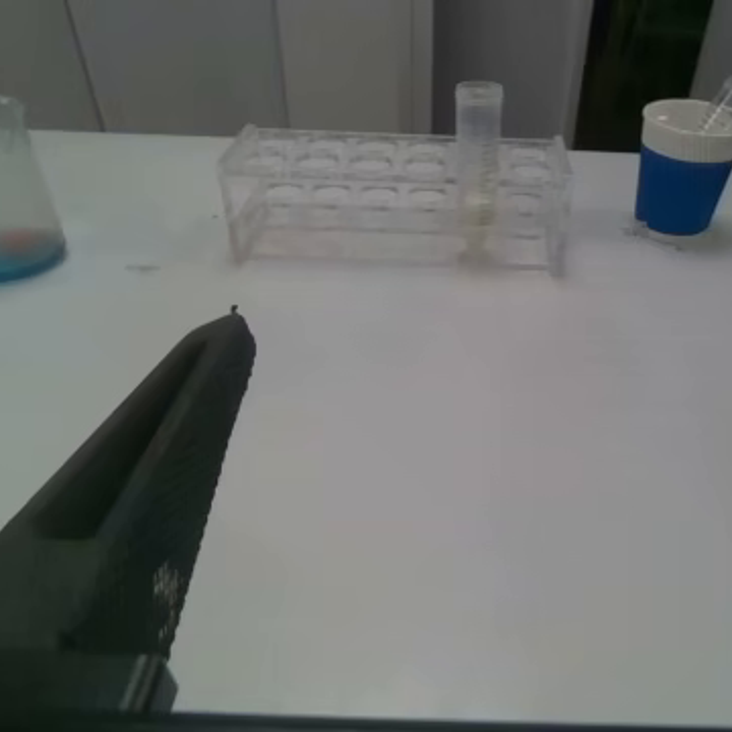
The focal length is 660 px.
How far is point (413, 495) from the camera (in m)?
0.319
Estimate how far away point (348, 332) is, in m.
0.417
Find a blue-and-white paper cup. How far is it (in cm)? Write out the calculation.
Position in the image: (686, 159)
Edges: (688, 234), (698, 100)
Size in the image = sqrt((698 - 688)^2 + (234 - 100)^2) = 134 px
Real size ≈ 10.3 cm
Distance from the camera = focal length * real size / size in the image = 660 * 10.3 / 134 = 50.7 cm
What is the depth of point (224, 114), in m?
1.373
